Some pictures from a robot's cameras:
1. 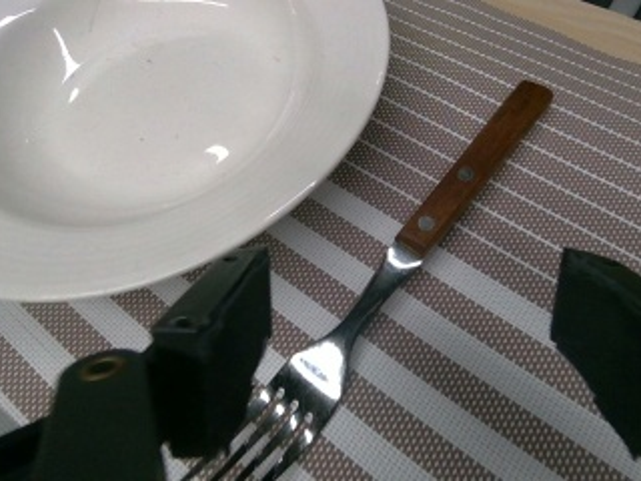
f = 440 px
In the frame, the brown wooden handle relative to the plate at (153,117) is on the right.
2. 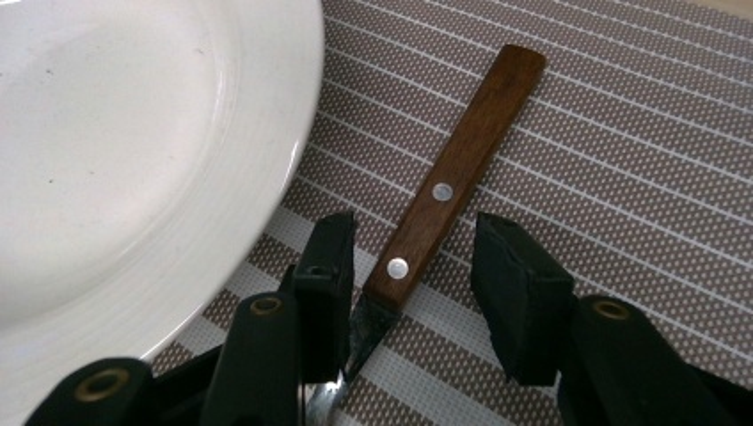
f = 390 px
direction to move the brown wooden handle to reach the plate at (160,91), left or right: left
